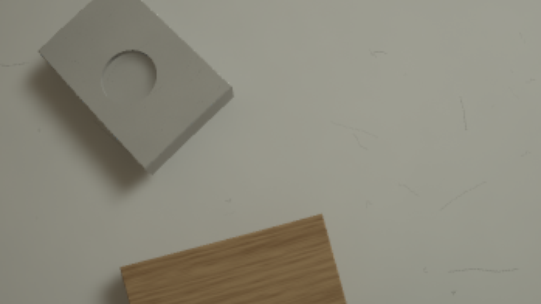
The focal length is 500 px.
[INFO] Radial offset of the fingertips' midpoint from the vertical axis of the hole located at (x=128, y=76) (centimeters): 12.7
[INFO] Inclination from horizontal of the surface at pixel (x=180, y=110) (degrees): 0
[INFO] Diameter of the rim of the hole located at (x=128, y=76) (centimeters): 2.7
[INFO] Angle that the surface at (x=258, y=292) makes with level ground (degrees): 0
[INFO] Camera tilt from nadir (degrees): 11
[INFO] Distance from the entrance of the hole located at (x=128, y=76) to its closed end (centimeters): 0.3
